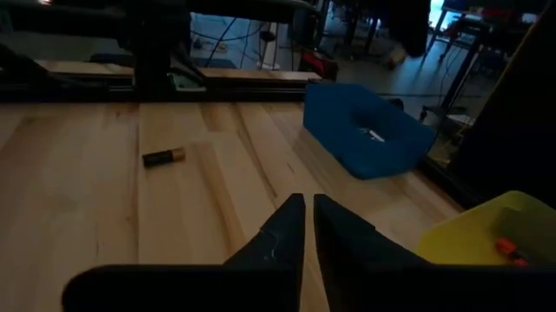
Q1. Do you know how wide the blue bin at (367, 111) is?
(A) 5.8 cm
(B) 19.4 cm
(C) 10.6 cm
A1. (B) 19.4 cm

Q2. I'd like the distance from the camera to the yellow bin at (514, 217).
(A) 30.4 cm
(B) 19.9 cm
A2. (A) 30.4 cm

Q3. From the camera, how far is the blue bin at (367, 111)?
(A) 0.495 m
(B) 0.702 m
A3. (A) 0.495 m

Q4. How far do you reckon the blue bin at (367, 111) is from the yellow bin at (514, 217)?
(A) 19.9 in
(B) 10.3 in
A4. (B) 10.3 in

